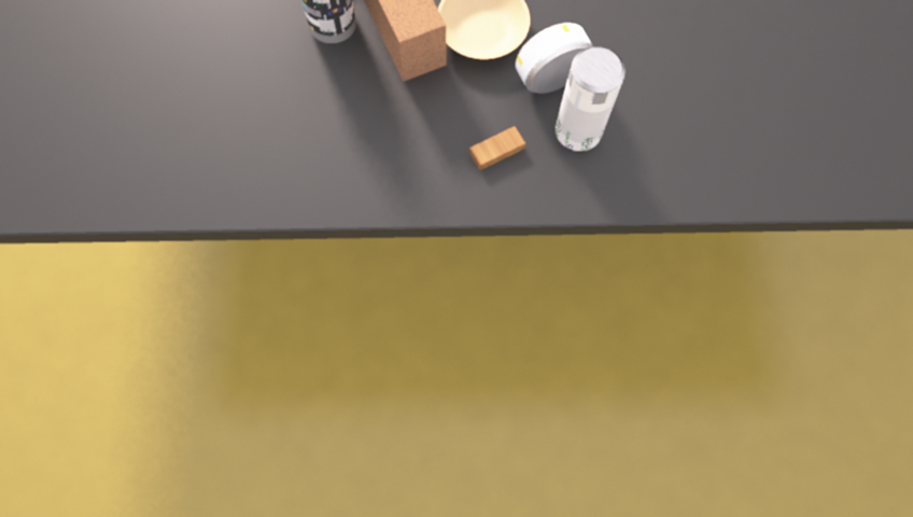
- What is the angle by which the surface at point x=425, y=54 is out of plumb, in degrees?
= 0
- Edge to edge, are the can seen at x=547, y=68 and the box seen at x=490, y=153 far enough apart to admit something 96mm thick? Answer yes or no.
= no
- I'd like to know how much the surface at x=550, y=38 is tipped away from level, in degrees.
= 13
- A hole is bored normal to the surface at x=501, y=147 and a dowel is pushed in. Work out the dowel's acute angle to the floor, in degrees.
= 89
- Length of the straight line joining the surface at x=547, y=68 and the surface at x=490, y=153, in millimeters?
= 111
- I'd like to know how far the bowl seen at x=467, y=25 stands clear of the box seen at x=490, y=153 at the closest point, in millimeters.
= 86
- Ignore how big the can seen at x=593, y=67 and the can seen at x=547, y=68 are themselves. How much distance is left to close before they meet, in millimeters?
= 31
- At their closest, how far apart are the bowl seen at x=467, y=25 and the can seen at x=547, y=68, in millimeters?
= 22
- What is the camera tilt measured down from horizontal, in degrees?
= 71
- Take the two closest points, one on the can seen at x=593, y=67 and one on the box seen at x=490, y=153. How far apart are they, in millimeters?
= 39
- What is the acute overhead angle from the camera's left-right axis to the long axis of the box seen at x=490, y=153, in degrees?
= 28
